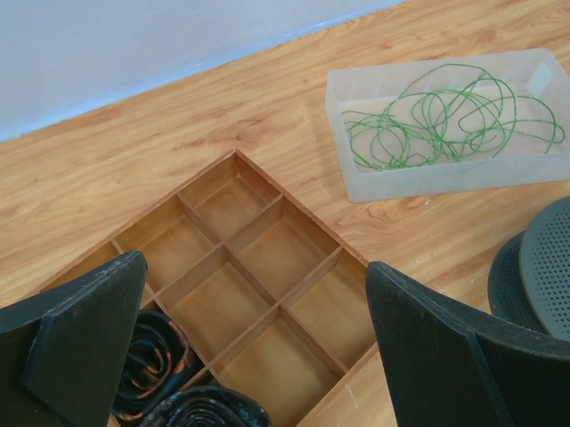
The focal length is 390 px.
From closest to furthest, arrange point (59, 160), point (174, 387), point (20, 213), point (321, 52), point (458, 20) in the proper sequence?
point (174, 387) < point (20, 213) < point (59, 160) < point (321, 52) < point (458, 20)

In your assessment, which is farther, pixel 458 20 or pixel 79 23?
pixel 458 20

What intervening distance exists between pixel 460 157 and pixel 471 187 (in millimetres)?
51

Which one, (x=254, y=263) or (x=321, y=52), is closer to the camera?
(x=254, y=263)

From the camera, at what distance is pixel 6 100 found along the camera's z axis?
0.495m

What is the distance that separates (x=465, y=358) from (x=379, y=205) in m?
0.392

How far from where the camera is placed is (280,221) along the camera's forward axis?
443mm

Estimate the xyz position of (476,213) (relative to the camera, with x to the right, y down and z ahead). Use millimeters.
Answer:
(219, 1, 457)

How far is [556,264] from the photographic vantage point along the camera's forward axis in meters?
0.353

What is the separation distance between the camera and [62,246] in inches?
16.95

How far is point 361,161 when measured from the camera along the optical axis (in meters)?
0.492

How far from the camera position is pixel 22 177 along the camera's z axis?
0.484 meters

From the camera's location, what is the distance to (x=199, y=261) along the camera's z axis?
380mm

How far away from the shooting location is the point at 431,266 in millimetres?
423

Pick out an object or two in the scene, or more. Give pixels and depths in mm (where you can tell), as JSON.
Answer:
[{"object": "clear tray", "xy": [486, 175]}, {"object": "wooden compartment box", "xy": [228, 245], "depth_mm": 397}]

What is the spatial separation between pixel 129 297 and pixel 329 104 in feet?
1.352

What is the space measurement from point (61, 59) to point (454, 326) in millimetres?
571

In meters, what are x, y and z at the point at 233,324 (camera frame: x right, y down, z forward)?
(-0.053, 0.112, 0.385)
